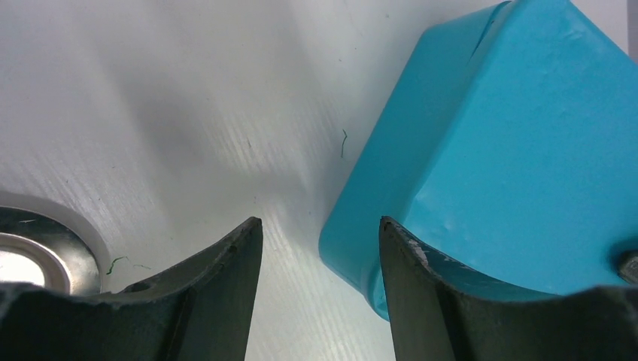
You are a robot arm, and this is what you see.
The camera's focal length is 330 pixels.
**What's the distance to the spot at 553,270 from the camera position (millimeters)? Just the number.**
185

**What margin of depth does the spot at 390,52 have over the spot at 205,16 (millimeters)? Just the number.**
52

**At what distance from the camera does the spot at 610,79 appear (millimeters)? Just the number.**
169

